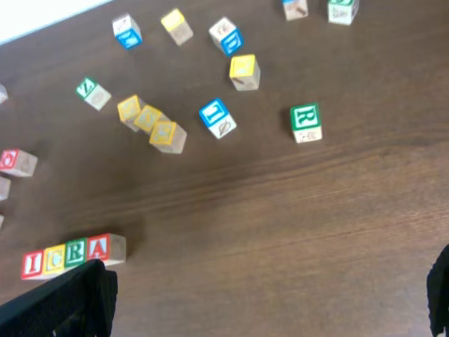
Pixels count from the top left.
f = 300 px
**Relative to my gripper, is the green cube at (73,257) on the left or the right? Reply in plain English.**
The green cube at (73,257) lies to the gripper's left.

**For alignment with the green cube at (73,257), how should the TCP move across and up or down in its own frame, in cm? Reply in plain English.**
Aligning the claw with the green cube at (73,257) in the tool frame takes 21.2 cm left and 16.7 cm down.

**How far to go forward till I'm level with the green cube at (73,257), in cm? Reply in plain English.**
Projected onto the approach axis, the distance from the fingertips to the green cube at (73,257) comes to 19.8 cm.

